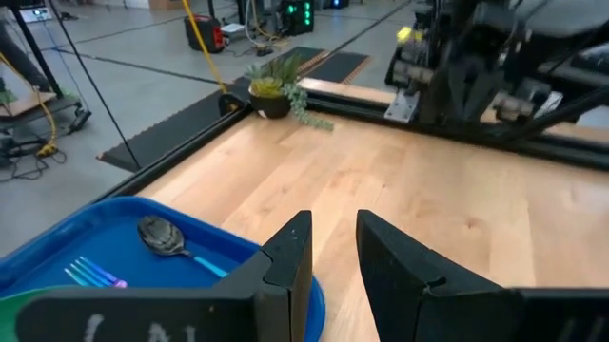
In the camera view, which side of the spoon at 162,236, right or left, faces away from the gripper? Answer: Left.
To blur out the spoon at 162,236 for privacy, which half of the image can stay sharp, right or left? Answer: Right.
